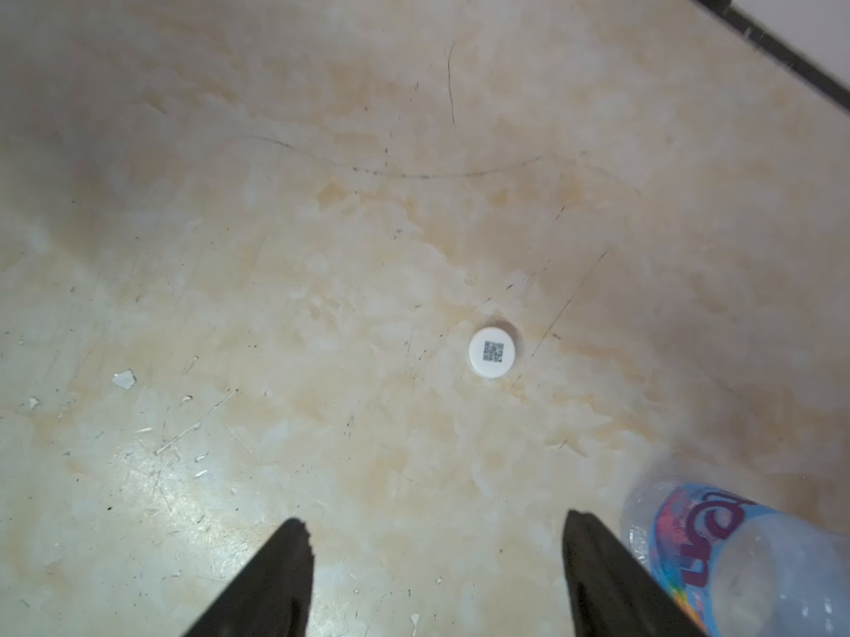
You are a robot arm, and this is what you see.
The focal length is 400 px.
[request] If they were exactly equal in size, which would fill less of the frame: the squat bluish bottle at 745,572 or the white cap at 492,352?
[reply] the white cap
[request] If only the left half of the picture were blacked out, would the squat bluish bottle at 745,572 be mostly blacked out too?
[reply] no
[request] If you average the pixel positions of the white cap at 492,352 and the squat bluish bottle at 745,572, is the result to the left or right of the squat bluish bottle at 745,572?
[reply] left
[request] If the image were displayed upside down on a monitor, which of the squat bluish bottle at 745,572 or the white cap at 492,352 would a viewer see further up the screen?
[reply] the squat bluish bottle
[request] Would the white cap at 492,352 lead if the squat bluish bottle at 745,572 and the white cap at 492,352 got reeled in toward the camera together?
[reply] no
